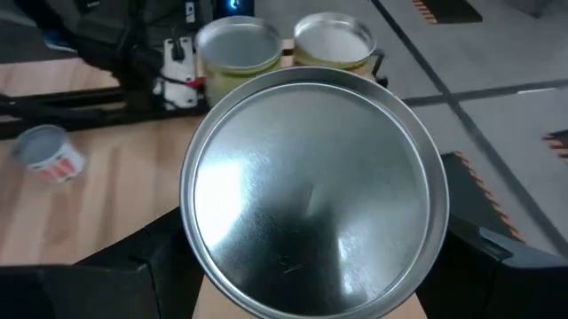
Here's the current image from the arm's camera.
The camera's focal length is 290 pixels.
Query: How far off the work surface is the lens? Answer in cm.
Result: 38.3
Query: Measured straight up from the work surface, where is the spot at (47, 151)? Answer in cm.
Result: 5.3
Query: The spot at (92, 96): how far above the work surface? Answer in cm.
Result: 2.0
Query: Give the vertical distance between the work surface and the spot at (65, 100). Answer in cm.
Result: 2.1
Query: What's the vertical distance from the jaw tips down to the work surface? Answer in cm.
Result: 28.3
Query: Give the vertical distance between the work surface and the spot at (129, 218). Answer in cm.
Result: 0.0
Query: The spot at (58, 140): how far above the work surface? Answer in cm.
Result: 5.4
